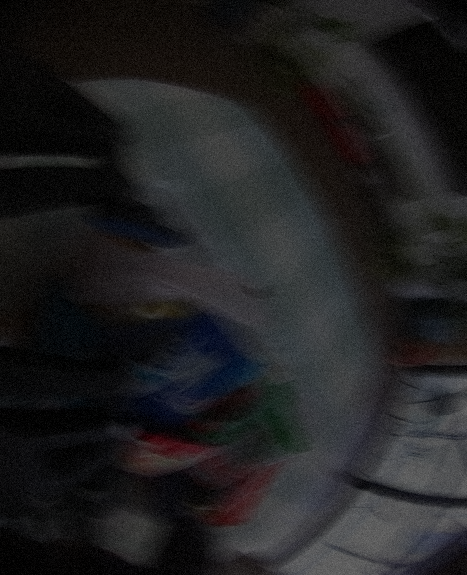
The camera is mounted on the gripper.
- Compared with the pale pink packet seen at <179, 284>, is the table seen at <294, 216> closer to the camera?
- No
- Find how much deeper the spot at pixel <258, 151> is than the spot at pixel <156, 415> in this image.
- 10.6 centimetres
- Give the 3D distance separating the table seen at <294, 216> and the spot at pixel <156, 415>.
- 21.2 centimetres
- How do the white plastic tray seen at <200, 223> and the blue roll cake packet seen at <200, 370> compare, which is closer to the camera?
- The blue roll cake packet
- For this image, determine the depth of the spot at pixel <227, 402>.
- 13.1 centimetres
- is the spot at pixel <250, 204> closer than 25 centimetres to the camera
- Yes
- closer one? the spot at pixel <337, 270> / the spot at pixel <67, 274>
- The spot at pixel <67, 274>
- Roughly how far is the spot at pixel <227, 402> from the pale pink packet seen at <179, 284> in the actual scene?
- 8.6 centimetres
